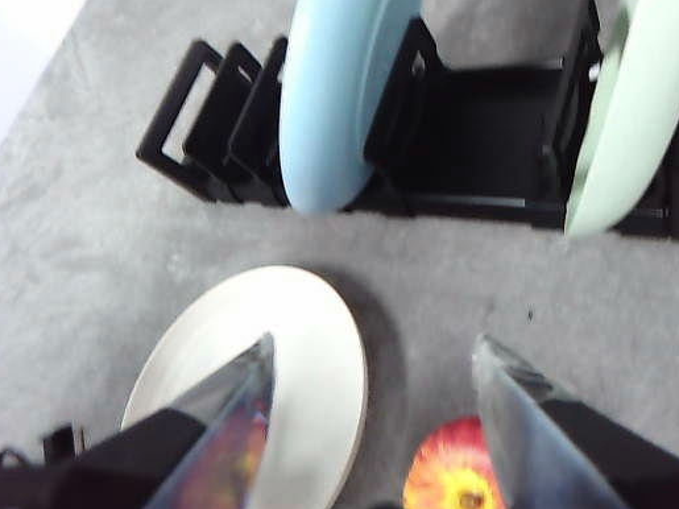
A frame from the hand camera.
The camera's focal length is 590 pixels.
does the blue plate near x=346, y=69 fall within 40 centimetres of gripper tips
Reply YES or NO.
YES.
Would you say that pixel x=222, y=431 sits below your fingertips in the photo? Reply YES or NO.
YES.
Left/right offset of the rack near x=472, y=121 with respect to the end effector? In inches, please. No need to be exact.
3 inches right to line up with the rack near x=472, y=121.
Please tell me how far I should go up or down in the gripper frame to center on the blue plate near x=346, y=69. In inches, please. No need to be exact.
For the arm to point straight at the blue plate near x=346, y=69, its up/down shift in the gripper's frame is 2 inches up.
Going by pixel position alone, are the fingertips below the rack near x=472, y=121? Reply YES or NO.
YES.
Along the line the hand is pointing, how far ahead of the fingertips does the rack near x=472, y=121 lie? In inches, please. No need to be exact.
12 inches ahead.
